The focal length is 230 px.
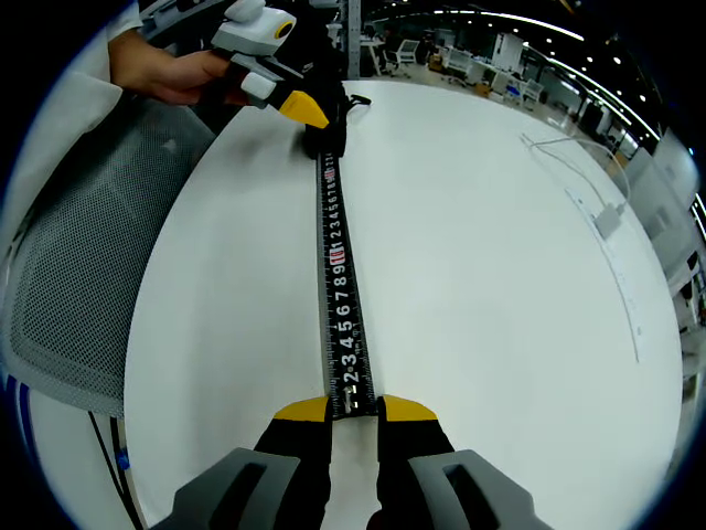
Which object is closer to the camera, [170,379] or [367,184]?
[170,379]

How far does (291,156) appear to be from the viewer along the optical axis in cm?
22.8

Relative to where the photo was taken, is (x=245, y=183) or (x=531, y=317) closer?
(x=531, y=317)

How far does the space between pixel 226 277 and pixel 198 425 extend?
0.11m

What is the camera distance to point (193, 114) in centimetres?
24.7

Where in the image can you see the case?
[327, 139]

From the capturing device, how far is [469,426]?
0.12 meters

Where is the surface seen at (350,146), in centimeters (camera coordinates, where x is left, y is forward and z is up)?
(0.7, 23.6, 15.4)

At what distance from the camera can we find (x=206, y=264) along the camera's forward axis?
0.537ft

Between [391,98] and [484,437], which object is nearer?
[484,437]

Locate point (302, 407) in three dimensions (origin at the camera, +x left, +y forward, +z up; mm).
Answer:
(23, 87, -54)

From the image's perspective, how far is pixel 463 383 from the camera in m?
0.13

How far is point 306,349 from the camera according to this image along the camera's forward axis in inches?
5.44

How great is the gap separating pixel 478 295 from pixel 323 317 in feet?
0.37

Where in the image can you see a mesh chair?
(77, 254)

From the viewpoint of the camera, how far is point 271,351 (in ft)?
0.45

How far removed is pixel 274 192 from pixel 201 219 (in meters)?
0.08

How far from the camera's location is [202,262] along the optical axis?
164 mm

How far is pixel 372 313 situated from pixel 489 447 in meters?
0.13
